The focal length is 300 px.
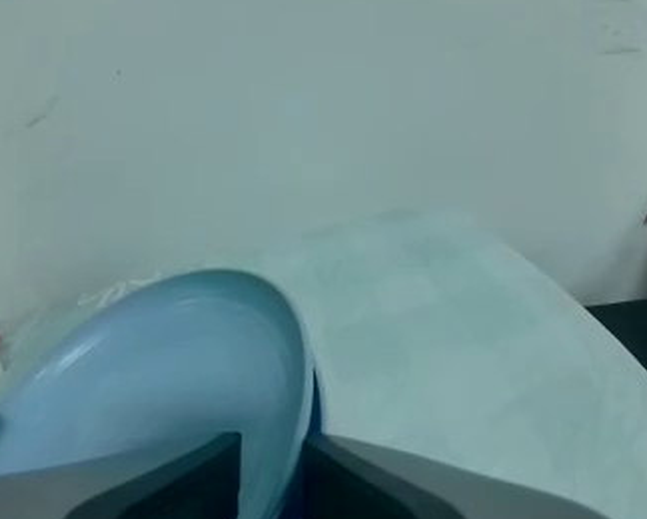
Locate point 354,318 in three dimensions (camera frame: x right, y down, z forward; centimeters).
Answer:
(2.5, 4.7, 23.9)

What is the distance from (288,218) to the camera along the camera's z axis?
0.49 metres

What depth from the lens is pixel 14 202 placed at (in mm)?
394

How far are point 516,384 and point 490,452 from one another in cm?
4.9

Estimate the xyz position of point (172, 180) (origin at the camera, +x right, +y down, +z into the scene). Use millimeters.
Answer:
(-236, -130, 436)

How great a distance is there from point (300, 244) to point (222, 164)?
0.20 meters

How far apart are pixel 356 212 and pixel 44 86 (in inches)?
21.86

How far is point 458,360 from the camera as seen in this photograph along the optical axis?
187mm

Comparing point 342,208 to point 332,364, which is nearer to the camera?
point 332,364

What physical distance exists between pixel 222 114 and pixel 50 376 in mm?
392

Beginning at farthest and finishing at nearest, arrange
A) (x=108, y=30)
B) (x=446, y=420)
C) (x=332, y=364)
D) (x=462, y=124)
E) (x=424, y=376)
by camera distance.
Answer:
(x=462, y=124) > (x=108, y=30) > (x=332, y=364) > (x=424, y=376) > (x=446, y=420)

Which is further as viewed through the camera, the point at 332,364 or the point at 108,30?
the point at 108,30

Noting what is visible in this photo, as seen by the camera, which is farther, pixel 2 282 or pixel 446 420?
pixel 2 282

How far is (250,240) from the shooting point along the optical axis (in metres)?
0.50

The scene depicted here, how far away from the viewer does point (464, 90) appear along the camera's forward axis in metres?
0.43

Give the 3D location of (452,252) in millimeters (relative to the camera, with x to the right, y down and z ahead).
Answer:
(126, -8, 291)

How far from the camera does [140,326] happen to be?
0.18 metres

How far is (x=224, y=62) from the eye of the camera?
37.0 centimetres

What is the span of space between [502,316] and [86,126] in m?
0.58

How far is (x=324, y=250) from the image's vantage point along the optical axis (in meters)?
0.34

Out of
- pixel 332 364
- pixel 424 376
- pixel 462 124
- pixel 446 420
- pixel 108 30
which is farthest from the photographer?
pixel 462 124

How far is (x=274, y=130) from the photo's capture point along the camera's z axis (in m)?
0.43

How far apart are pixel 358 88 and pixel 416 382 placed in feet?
1.31
